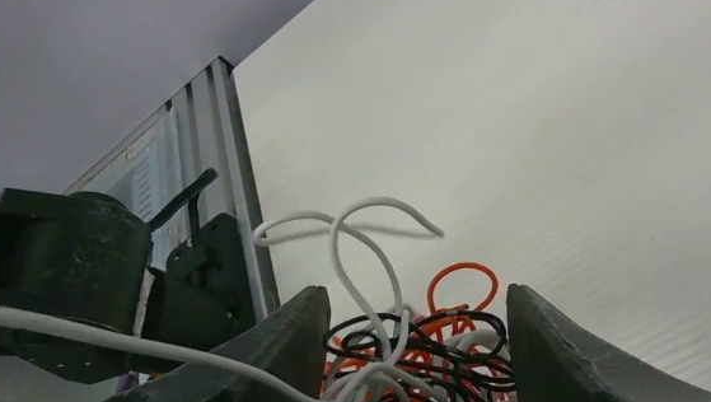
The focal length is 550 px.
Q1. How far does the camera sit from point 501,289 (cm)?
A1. About 27.7 cm.

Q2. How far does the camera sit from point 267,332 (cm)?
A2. About 10.7 cm.

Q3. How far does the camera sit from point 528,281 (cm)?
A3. About 26.9 cm.

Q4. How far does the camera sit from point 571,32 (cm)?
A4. About 32.5 cm.

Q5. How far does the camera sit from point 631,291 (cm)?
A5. About 23.6 cm.

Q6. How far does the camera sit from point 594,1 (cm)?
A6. About 32.4 cm.

